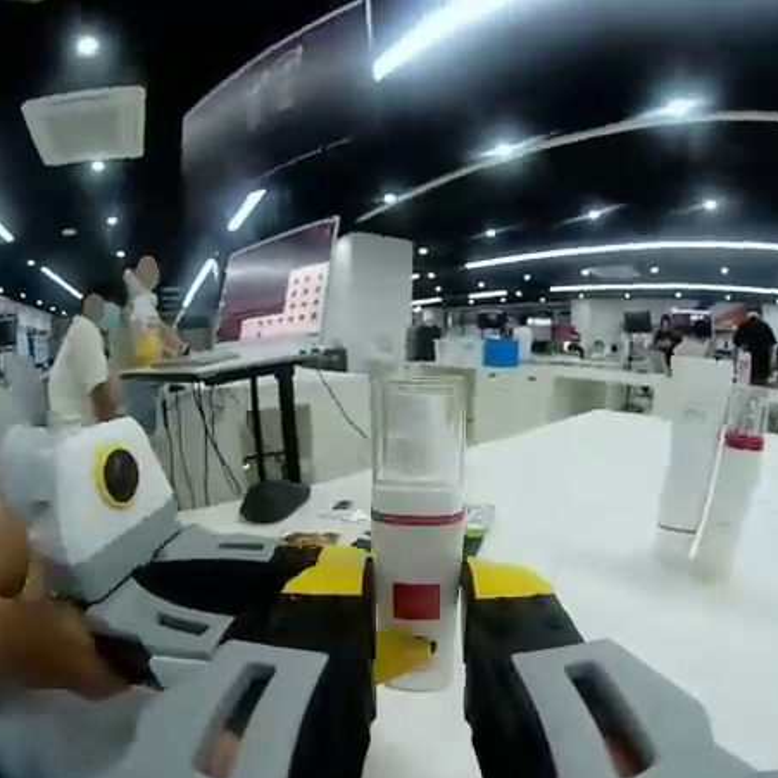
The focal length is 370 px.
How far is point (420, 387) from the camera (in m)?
0.11
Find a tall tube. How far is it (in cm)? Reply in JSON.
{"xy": [418, 420], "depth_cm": 10.7}
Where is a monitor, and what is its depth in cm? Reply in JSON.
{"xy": [276, 280], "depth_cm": 64.9}
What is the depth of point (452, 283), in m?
5.27
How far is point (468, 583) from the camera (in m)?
0.10
